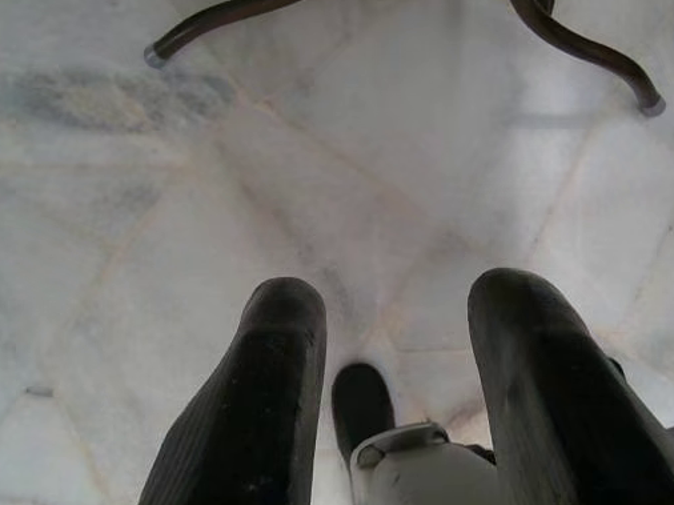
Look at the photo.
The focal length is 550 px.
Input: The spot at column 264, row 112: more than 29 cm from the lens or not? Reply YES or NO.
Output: YES.
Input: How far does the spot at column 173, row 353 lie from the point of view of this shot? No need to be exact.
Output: 64 cm.
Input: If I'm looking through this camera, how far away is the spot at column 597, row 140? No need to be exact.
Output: 68 cm.
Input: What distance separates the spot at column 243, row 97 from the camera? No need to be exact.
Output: 68 cm.
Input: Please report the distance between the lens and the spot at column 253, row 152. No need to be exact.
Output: 67 cm.
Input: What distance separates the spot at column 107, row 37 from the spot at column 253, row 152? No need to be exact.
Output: 23 cm.
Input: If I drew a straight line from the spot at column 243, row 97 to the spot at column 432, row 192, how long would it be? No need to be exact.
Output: 26 cm.
